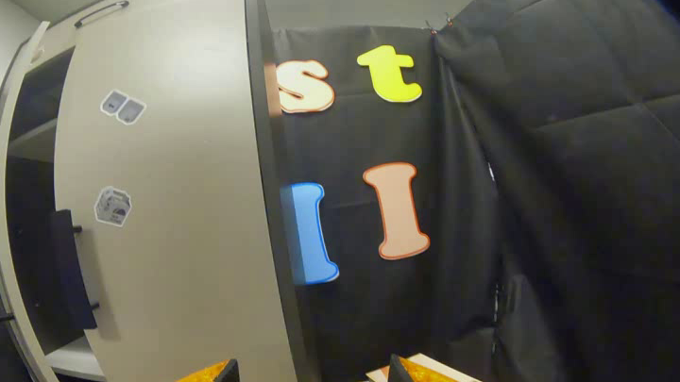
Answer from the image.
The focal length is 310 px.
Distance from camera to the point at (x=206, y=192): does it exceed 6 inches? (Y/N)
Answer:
Y
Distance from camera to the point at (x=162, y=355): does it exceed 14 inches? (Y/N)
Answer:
N
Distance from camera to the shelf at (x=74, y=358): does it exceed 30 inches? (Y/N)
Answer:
N
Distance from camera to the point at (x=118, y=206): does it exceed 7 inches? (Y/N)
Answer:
Y
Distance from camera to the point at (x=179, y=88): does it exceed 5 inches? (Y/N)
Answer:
Y
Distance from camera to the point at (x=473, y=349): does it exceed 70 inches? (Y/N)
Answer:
N
